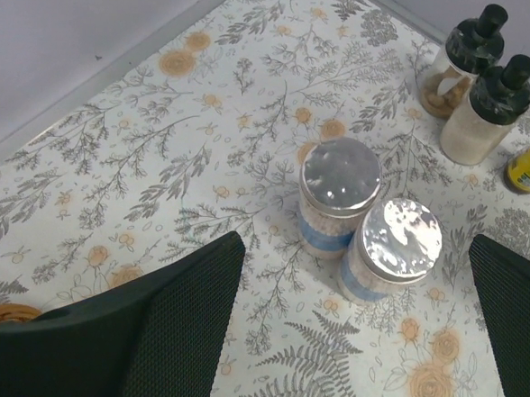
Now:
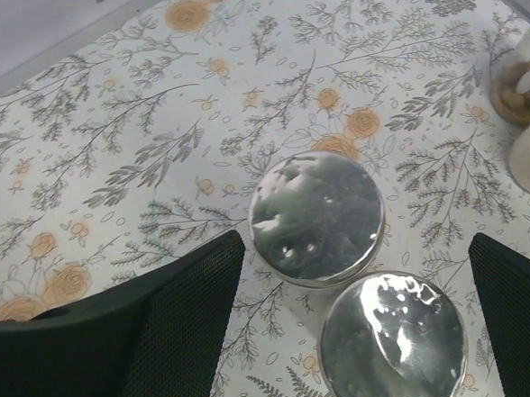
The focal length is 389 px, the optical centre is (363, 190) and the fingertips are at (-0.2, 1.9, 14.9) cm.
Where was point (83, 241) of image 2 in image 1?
[131, 247]
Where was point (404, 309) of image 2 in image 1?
[406, 214]
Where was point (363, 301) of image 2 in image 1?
[384, 211]
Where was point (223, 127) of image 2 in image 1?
[226, 146]
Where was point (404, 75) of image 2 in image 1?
[355, 91]
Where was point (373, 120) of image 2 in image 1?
[339, 126]
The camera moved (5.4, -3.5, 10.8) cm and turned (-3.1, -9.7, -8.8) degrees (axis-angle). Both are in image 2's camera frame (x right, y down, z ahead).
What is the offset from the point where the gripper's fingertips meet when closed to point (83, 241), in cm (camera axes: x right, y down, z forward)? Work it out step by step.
In image 1: (131, 247)
Lens distortion: small
Without the rotation = (131, 247) rotated by (3.1, 9.7, 8.8) degrees = (210, 194)
Disparity in x = 210 - 83 = 127 px
Pixels from centre = 210 - 363 = -153 px
Depth = (focal length * move right - pixels from centre * move ahead) / disparity = (389 * 5.4 - (-153) * 10.8) / 127 = (2100.6 - (-1652.4)) / 127 = 3753 / 127 = 29.6 cm
Right of the camera ≈ -21.6 cm
Down from the camera ≈ 3.9 cm
Offset = (right, down, depth) - fingertips = (-21.6, 3.9, 29.6) - (-0.2, 1.9, 14.9) = (-21.4, 2.0, 14.7) cm
Between the fingers? no
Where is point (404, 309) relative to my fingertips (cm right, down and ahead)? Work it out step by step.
In image 1: (406, 214)
Lens distortion: small
Without the rotation = (406, 214) rotated by (3.1, 9.7, 8.8) degrees = (471, 205)
Disparity in y = 205 - 309 = -104 px
Pixels from centre = 205 - 190 = 15 px
Depth = (focal length * move down - pixels from centre * move ahead) / disparity = (389 * (-3.5) - 15 * 10.8) / (-104) = (-1361.5 - 162) / (-104) = -1523.5 / (-104) = 14.6 cm
Right of the camera = (x - centre x) * depth / focal length = (404 - 363) * 14.6 / 389 = 1.5 cm
Down from the camera = (y - centre y) * depth / focal length = (309 - 190) * 14.6 / 389 = 4.5 cm
Offset = (right, down, depth) - fingertips = (1.5, 4.5, 14.6) - (-0.2, 1.9, 14.9) = (1.7, 2.6, -0.3) cm
Between the fingers? maybe
